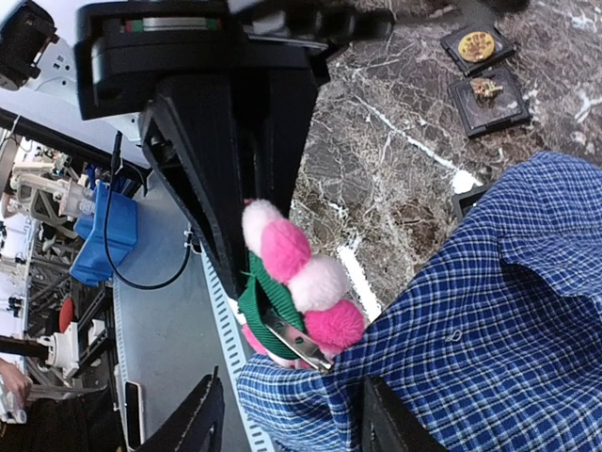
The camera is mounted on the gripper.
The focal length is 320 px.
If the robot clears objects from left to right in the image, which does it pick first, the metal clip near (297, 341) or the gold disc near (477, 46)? the metal clip
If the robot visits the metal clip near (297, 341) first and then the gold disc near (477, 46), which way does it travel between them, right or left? right
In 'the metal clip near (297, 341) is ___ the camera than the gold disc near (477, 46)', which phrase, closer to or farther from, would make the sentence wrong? farther from
